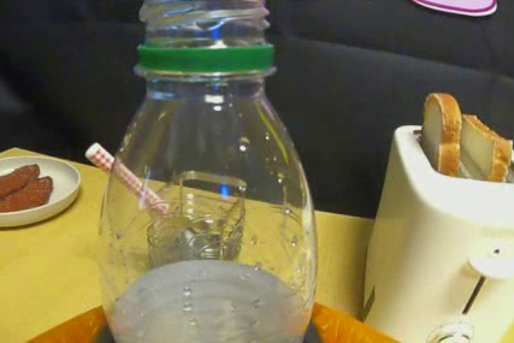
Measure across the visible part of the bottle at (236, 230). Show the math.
True size ≈ 5.4 cm
Endpoints: (100, 230), (314, 230)
Size in the image = 314 - 100 = 214 px
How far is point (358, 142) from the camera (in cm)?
53.2
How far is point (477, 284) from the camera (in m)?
0.190
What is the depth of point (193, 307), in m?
0.087
